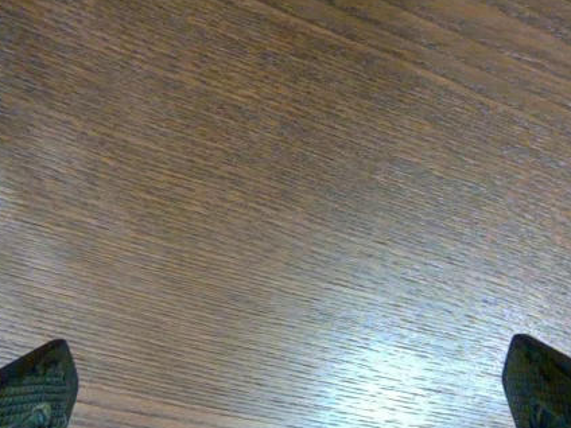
the point at (x=465, y=252) distance from viewpoint (cm) ... 14.5
the point at (x=131, y=77) distance from viewpoint (cm) ... 12.3
the point at (x=68, y=193) distance from viewpoint (cm) ... 13.5
the point at (x=560, y=298) distance from viewpoint (cm) ... 15.2
the point at (x=375, y=109) distance from viewpoint (cm) ... 12.8
